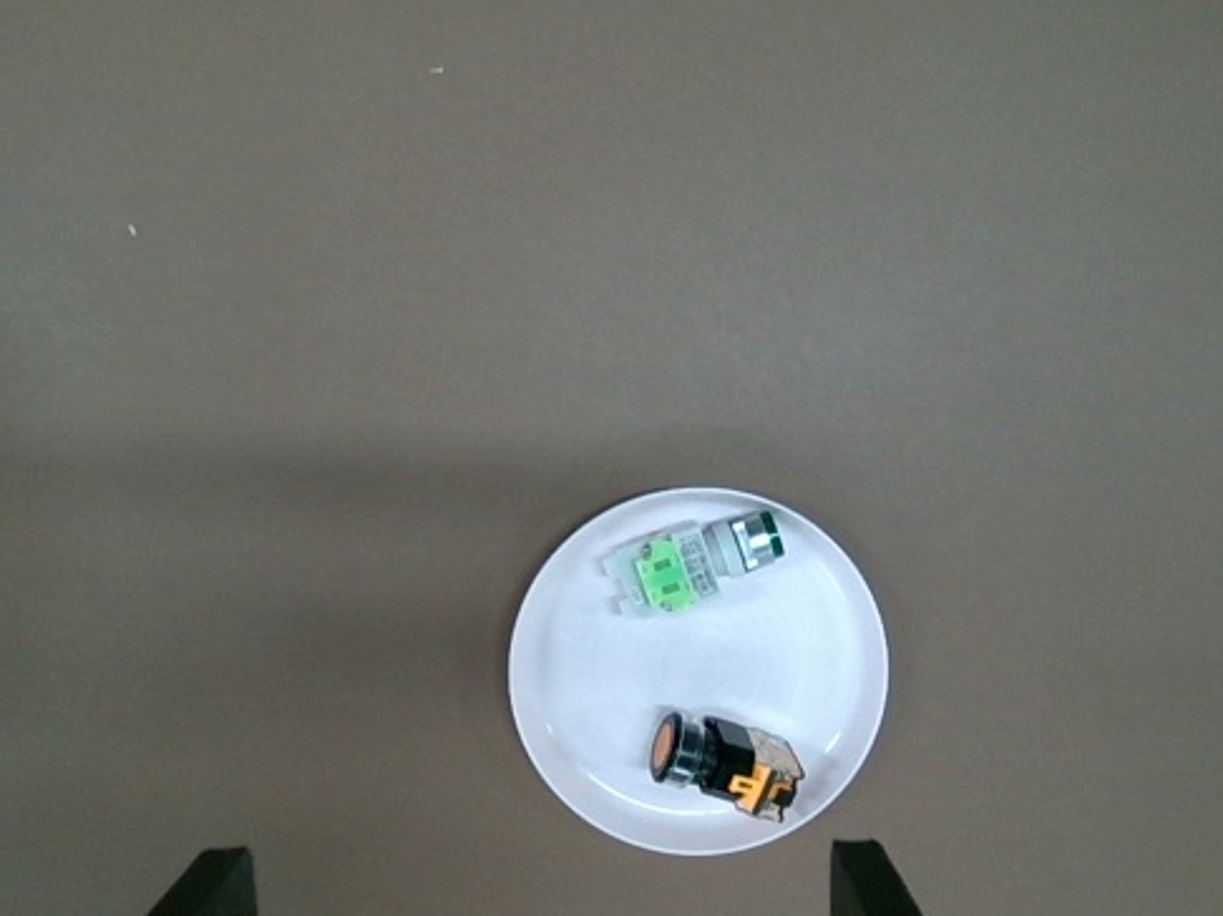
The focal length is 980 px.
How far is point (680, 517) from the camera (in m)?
0.469
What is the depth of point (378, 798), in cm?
50.2
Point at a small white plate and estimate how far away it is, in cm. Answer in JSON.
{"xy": [783, 655], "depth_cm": 48.6}
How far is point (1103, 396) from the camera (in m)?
0.470
